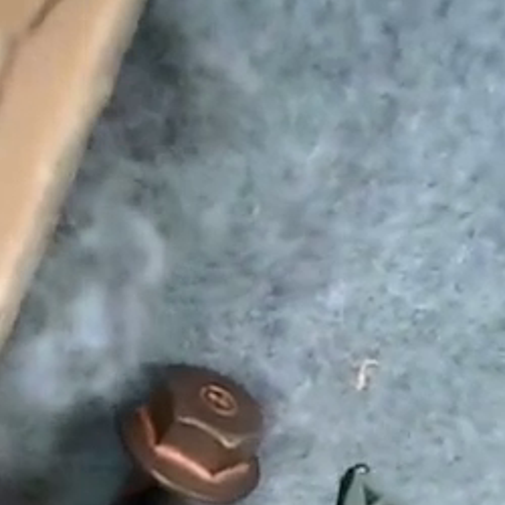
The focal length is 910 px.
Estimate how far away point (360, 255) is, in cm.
11.4
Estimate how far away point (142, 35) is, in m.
0.09
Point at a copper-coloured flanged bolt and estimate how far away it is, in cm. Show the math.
Pixel: (194, 437)
Edges: (153, 392), (255, 485)
Size in pixels = √((255 - 153)² + (485 - 392)²) = 138 px
Real size ≈ 1.7 cm
Distance from the camera = focal length × real size / size in pixels = 910 × 1.7 / 138 = 11.2 cm
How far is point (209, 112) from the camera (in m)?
0.10
